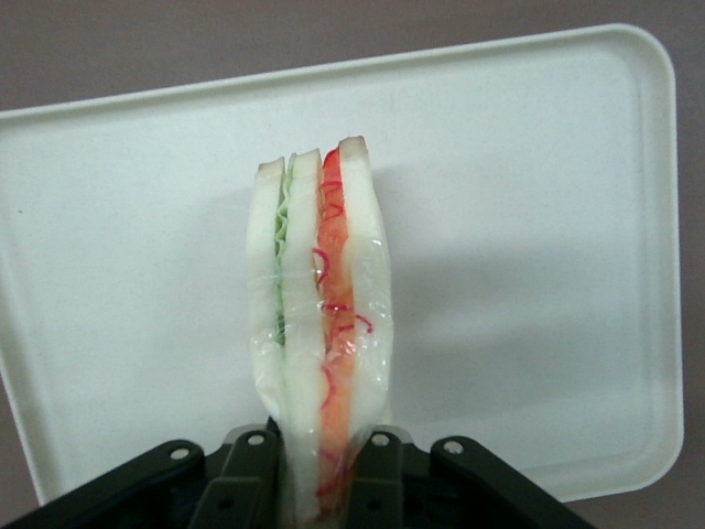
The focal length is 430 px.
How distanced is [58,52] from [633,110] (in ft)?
1.013

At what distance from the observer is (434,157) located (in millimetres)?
234

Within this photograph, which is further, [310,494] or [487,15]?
[487,15]

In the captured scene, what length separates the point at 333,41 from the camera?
0.736ft

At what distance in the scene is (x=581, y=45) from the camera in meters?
0.228

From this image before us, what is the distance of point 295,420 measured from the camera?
116 mm

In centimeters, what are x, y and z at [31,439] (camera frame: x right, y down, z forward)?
(-19.0, 9.9, 25.0)

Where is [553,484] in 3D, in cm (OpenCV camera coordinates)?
(12.4, 13.4, 26.6)

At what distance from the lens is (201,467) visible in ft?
0.362

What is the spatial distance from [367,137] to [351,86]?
0.027 metres

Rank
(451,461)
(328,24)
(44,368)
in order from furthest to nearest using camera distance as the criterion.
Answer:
(44,368), (328,24), (451,461)

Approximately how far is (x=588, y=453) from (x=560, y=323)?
0.087 meters

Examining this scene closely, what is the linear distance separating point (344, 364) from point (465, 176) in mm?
153

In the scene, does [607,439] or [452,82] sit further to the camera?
[607,439]

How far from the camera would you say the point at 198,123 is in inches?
8.93

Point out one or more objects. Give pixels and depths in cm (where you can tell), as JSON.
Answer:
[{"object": "clear-wrapped sandwich", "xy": [317, 332]}, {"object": "cream tray", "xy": [529, 220], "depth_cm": 24.1}]

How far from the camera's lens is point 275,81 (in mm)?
225

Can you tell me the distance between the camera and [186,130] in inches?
8.94
